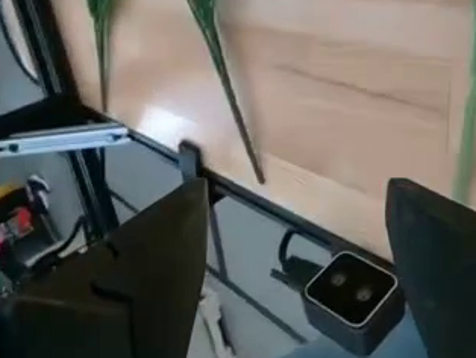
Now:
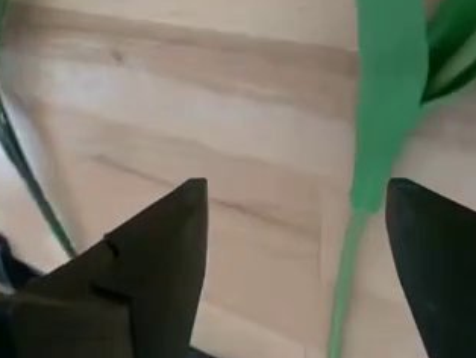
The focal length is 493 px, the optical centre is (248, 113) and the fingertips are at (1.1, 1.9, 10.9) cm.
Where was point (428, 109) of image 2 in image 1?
out of view
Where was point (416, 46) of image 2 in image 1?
out of view
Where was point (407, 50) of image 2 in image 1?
out of view
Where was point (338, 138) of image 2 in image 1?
[464, 23]
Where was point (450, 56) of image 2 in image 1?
out of view
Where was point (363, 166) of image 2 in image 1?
out of view
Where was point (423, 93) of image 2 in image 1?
out of view
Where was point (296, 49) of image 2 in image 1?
out of view
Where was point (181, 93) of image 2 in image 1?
[348, 3]
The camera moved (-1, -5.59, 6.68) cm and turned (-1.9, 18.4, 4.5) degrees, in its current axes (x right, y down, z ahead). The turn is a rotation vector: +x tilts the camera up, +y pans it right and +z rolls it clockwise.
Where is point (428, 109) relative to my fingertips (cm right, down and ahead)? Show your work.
Match in image 1: out of view, so can't triangulate
Depth by eye ≈ 13.3 cm
Right of the camera = (x - centre x) · depth / focal length = (428 - 248) · 13.3 / 493 = 4.9 cm
Down from the camera = (y - centre y) · depth / focal length = (109 - 113) · 13.3 / 493 = -0.1 cm
Offset = (right, down, depth) - fingertips = (4.9, -0.1, 13.3) - (1.1, 1.9, 10.9) = (3.8, -2.0, 2.4) cm
Between the fingers? no
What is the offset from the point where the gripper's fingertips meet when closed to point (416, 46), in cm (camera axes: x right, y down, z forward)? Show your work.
Match in image 1: out of view, so can't triangulate
Depth by eye ≈ 11.4 cm
Right of the camera = (x - centre x) · depth / focal length = (416 - 248) · 11.4 / 493 = 3.9 cm
Down from the camera = (y - centre y) · depth / focal length = (46 - 113) · 11.4 / 493 = -1.5 cm
Offset = (right, down, depth) - fingertips = (3.9, -1.5, 11.4) - (1.1, 1.9, 10.9) = (2.8, -3.4, 0.5) cm
Between the fingers? no
